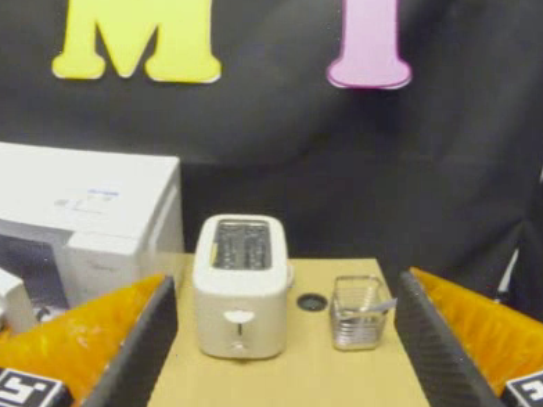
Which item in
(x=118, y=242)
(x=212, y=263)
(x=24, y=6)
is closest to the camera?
(x=118, y=242)

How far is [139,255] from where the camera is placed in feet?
1.57

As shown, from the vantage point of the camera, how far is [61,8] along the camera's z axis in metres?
0.72

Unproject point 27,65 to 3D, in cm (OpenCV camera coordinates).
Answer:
(-50.6, -29.5, 76.0)

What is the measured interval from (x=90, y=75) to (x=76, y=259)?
514mm

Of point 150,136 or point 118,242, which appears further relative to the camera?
point 150,136

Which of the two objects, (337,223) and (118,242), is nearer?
(118,242)

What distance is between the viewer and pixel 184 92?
814 mm

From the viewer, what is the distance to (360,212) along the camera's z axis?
92.6cm

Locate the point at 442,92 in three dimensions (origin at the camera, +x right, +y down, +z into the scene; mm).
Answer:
(349, -243, 814)

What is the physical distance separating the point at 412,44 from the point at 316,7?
8.12 inches

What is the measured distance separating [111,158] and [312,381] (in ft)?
1.60

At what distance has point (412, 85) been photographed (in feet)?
2.65

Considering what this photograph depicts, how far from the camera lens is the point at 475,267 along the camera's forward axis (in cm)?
99.7

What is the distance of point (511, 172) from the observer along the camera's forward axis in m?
0.88

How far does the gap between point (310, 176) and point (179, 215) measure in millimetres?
295

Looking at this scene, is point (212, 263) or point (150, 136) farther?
point (150, 136)

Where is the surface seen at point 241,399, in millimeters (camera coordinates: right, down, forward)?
(-38, 303, 538)

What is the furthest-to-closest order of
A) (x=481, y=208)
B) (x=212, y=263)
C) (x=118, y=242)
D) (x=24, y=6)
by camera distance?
(x=481, y=208)
(x=24, y=6)
(x=212, y=263)
(x=118, y=242)

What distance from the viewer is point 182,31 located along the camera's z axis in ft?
2.52

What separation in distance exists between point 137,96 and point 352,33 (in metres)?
0.44

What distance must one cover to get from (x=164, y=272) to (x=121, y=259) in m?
0.17

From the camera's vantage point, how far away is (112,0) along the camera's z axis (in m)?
0.73
